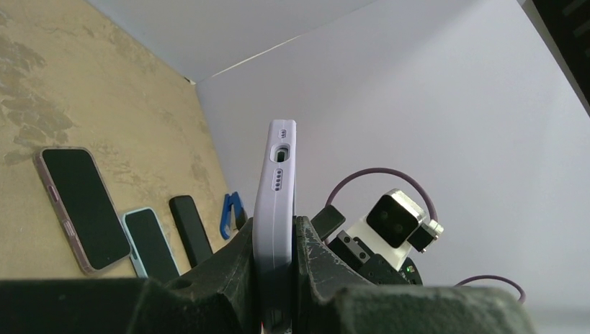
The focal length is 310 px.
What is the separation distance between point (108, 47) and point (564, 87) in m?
1.031

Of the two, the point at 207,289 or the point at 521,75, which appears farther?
the point at 521,75

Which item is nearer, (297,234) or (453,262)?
(297,234)

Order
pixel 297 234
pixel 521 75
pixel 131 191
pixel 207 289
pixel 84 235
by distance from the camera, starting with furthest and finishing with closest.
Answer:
pixel 521 75 → pixel 131 191 → pixel 84 235 → pixel 297 234 → pixel 207 289

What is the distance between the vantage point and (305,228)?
0.121m

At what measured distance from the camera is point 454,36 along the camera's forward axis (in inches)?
32.75

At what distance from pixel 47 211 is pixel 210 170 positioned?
0.474m

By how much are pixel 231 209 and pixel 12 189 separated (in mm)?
506

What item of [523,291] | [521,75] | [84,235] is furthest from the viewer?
[521,75]

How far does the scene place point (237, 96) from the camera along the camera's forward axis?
3.059ft

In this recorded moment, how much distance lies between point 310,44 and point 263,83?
17.8 cm

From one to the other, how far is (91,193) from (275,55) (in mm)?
692

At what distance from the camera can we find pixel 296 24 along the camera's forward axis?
86.1 centimetres

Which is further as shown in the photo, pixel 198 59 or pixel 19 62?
pixel 198 59

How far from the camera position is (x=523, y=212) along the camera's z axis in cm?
74.8

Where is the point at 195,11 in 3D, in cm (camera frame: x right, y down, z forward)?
(-22.1, -34.7, 68.9)

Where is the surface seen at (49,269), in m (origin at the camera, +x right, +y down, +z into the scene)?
(-0.239, 0.100, 0.298)

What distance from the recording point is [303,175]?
2.830 ft

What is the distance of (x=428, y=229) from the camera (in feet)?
0.923

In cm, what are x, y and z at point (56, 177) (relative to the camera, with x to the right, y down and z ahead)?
(-25.9, 1.1, 33.4)

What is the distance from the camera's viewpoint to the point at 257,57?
3.076 ft

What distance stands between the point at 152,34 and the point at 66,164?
0.464 m

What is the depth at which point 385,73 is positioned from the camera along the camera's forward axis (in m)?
0.856
